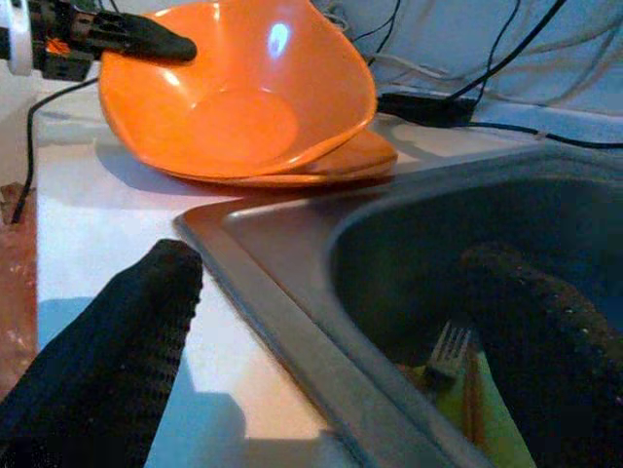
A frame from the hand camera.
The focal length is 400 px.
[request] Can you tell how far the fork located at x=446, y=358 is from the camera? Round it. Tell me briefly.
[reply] Estimated at 13 inches.
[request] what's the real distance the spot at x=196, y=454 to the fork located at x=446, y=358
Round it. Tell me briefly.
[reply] Around 11 inches.
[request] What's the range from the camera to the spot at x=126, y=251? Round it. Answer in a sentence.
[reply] The camera is 8 inches from the spot at x=126, y=251.
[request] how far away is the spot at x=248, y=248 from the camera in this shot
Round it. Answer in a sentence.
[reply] The depth is 7 inches.
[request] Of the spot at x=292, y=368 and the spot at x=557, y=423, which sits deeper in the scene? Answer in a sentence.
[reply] I think the spot at x=292, y=368.
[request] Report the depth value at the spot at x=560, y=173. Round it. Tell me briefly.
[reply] Somewhere near 14 inches.
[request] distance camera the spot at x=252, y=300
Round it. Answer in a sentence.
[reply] I'd estimate 6 inches.
